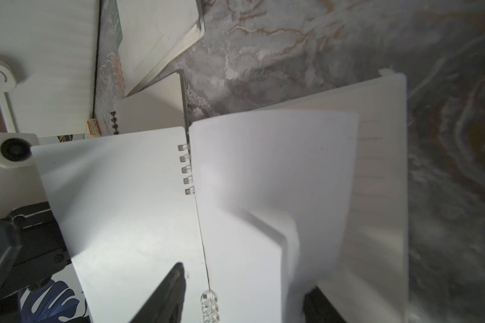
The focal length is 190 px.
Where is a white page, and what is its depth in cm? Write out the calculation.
Pixel: (124, 210)
Edge pixels: (68, 249), (199, 229)
Span in the image = √((199 − 68)² + (249 − 229)²) = 133 px
True span ≈ 12.7 cm
Depth = focal length × true span / span in the image = 190 × 12.7 / 133 = 18.1 cm
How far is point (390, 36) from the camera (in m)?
0.078
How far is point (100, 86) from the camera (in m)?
0.362
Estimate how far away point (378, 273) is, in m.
0.092
